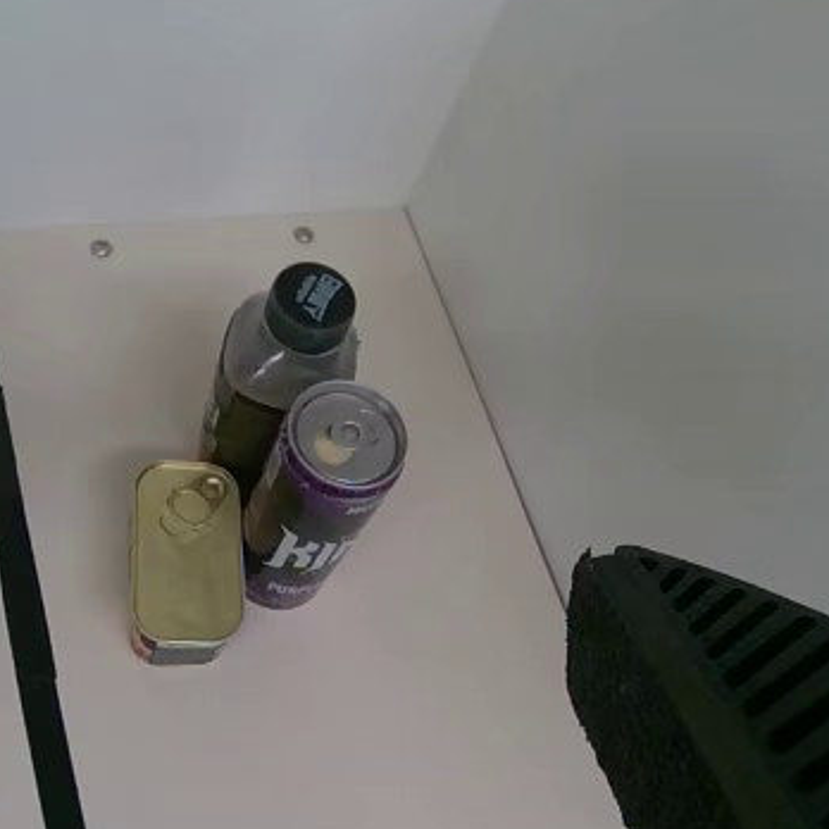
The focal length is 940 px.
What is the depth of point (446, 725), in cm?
52.6
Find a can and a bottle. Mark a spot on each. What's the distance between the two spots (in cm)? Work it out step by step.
Can: pixel (341, 451), depth ≈ 40.8 cm
Bottle: pixel (294, 339), depth ≈ 42.2 cm
Difference across the image ≈ 5.6 cm
Depth difference = 42.2 − 40.8 = 1.4 cm
Straight-line distance = √(difference across the image² + depth difference²) = √(5.6² + 1.4²) = 5.8 cm
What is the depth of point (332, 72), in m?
0.556
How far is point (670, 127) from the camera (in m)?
0.443
